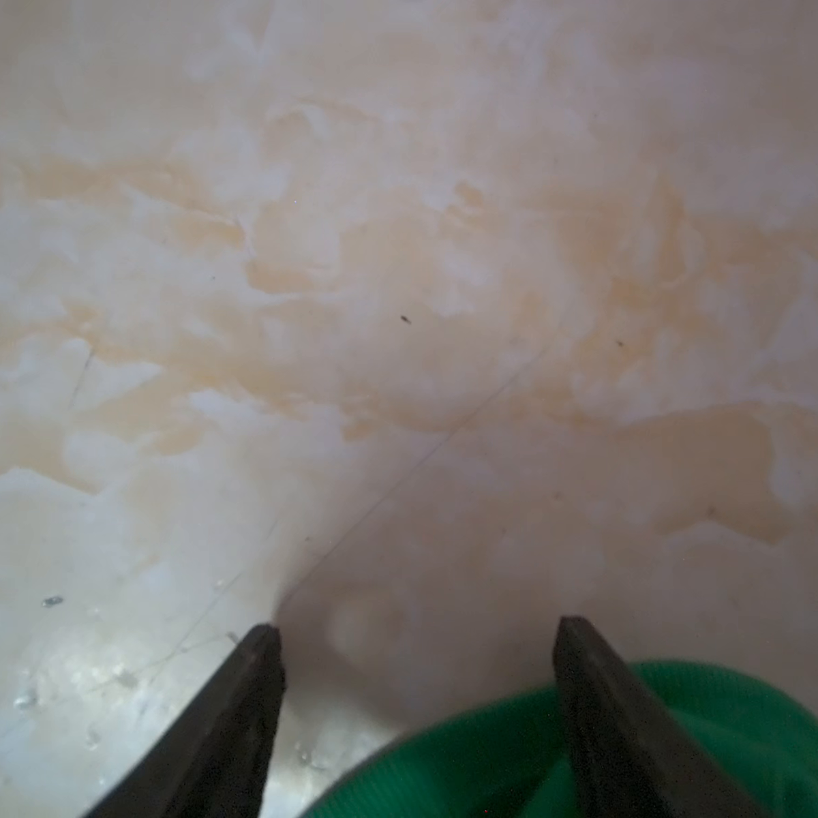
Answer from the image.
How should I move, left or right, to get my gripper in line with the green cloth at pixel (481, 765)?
Right
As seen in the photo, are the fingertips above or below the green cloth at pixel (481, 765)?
Above
